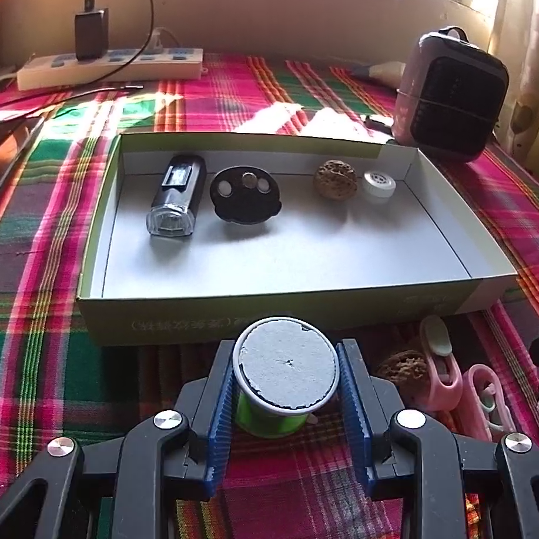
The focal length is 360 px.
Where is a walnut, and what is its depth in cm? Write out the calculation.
Pixel: (335, 177)
Edges: (313, 181), (357, 181)
Span in the image = 357 − 313 = 44 px
Actual span ≈ 3.2 cm
Depth = focal length × actual span ÷ span in the image = 360 × 3.2 ÷ 44 = 26.2 cm
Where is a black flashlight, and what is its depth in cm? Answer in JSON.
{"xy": [177, 203], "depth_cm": 20.0}
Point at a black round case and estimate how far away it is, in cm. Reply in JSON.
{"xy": [245, 195], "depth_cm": 22.6}
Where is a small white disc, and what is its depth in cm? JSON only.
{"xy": [377, 185], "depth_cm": 26.0}
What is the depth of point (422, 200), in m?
0.288
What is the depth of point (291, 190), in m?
0.264
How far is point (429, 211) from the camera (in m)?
0.281
